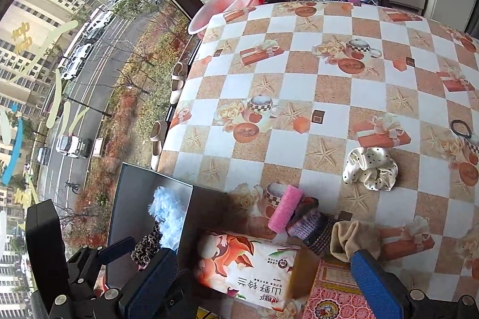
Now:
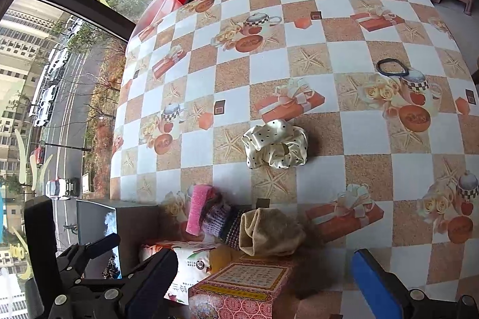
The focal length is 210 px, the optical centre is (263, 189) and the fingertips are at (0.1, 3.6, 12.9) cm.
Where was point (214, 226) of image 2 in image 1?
[304, 228]
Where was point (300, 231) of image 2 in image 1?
[378, 247]
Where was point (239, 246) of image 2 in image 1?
[331, 251]
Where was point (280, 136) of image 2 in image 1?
[383, 164]
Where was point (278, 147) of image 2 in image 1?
[374, 171]
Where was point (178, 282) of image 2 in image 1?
[248, 277]
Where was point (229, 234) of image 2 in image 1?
[319, 238]
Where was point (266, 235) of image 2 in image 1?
[358, 245]
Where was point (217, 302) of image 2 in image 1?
[343, 299]
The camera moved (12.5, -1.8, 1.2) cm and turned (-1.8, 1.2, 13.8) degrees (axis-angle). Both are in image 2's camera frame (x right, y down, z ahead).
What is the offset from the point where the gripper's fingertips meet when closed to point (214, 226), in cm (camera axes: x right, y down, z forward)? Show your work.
Same point in image 1: (304, 228)
Lens distortion: small
Without the rotation = (304, 228) rotated by (1.8, -1.2, -13.8) degrees = (307, 211)
Parallax in x = 307 - 214 = 93 px
Pixels from centre = 307 - 263 = 44 px
Depth = (focal length · move right - pixels from centre · move ahead) / parallax = (210 · 12.5 - 44 · 1.2) / 93 = (2625 - 52.8) / 93 = 2572.2 / 93 = 27.7 cm
Right of the camera ≈ -6.7 cm
Down from the camera ≈ 4.9 cm
Offset = (right, down, depth) - fingertips = (-6.7, 4.9, 27.7) - (0.1, 3.6, 12.9) = (-6.8, 1.3, 14.8) cm
If I closed now, would that point be between the fingertips? no
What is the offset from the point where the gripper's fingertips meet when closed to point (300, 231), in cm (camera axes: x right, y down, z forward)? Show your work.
Same point in image 1: (378, 247)
Lens distortion: too large to triangulate
Depth by eye ≈ 24.6 cm
Right of the camera ≈ 4.5 cm
Down from the camera ≈ 5.1 cm
Offset = (right, down, depth) - fingertips = (4.5, 5.1, 24.6) - (0.1, 3.6, 12.9) = (4.4, 1.5, 11.7) cm
If I closed now, would that point be between the fingertips? no
